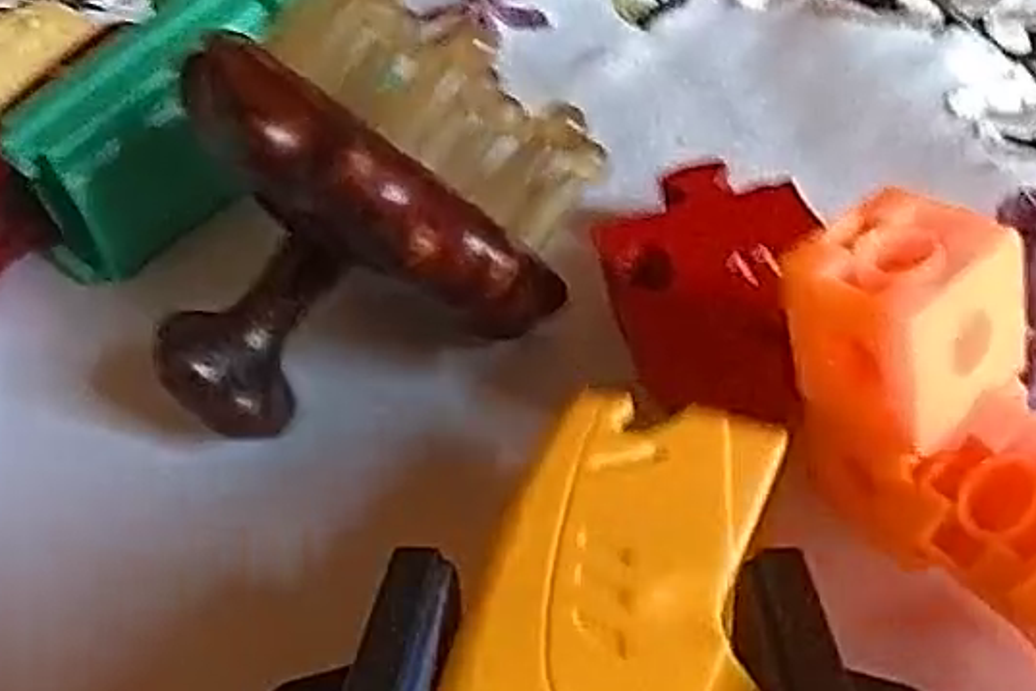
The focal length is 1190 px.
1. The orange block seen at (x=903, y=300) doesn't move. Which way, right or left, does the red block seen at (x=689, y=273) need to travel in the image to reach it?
Right
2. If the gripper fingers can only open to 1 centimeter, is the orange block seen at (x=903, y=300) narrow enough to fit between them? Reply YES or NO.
NO
